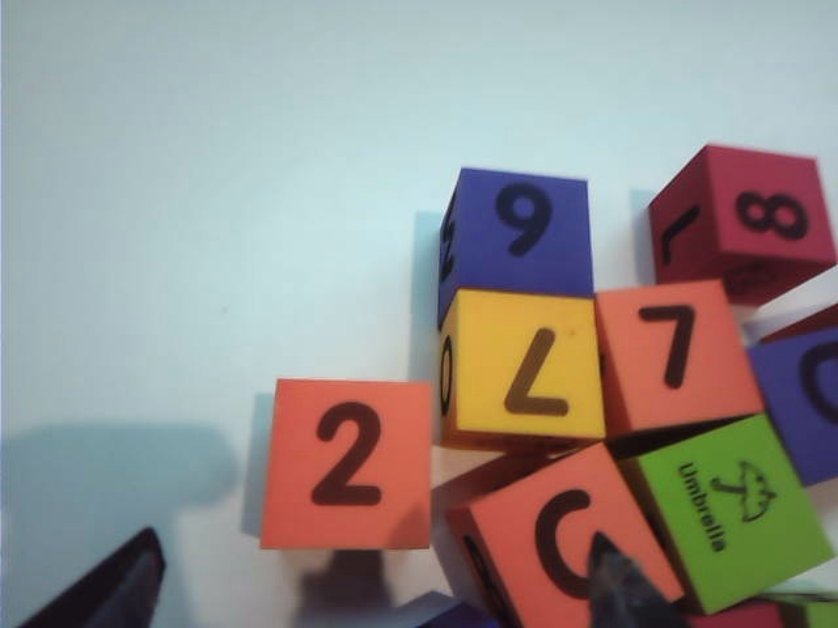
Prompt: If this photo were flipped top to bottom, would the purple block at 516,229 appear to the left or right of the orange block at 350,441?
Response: Right

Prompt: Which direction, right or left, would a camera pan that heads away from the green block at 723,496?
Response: Left

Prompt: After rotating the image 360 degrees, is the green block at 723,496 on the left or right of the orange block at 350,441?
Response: Right

